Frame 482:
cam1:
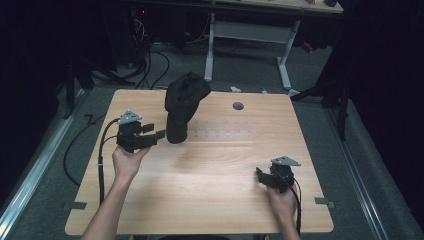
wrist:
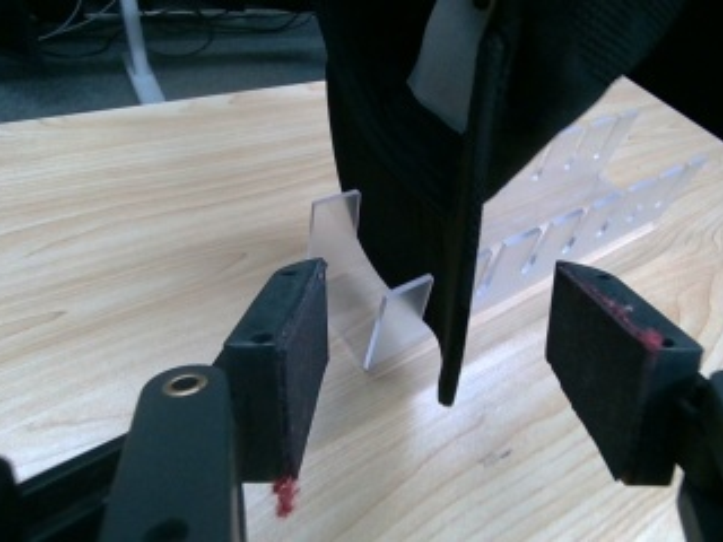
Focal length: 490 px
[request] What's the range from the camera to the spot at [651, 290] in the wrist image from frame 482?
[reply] 337mm
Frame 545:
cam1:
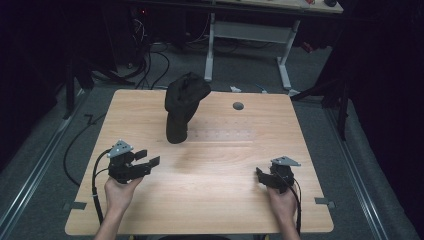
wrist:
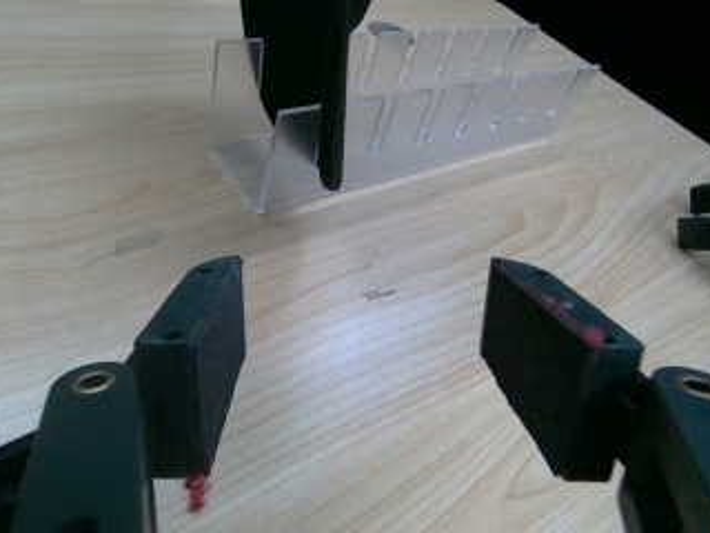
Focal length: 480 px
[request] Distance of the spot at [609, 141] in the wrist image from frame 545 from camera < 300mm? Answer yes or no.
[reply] no
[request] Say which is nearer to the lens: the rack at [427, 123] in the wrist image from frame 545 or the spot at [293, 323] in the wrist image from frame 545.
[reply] the spot at [293, 323] in the wrist image from frame 545
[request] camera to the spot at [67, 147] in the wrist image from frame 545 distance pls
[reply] 256mm
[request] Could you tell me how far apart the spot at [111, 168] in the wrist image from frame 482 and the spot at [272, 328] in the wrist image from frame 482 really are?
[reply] 312mm
